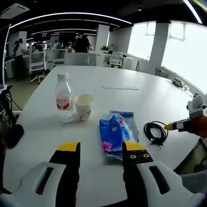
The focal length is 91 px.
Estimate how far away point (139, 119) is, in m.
0.372
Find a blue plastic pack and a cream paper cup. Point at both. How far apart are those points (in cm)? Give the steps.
Blue plastic pack: at (114, 133), depth ≈ 27.0 cm
Cream paper cup: at (83, 106), depth ≈ 28.0 cm
Offset across the image ≈ 12.9 cm
Depth offset = 28.0 - 27.0 = 1.0 cm
Total distance = sqrt(offset across the image^2 + depth offset^2) = sqrt(12.9^2 + 1.0^2) = 12.9 cm
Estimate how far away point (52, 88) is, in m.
0.483
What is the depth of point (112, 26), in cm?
453.6
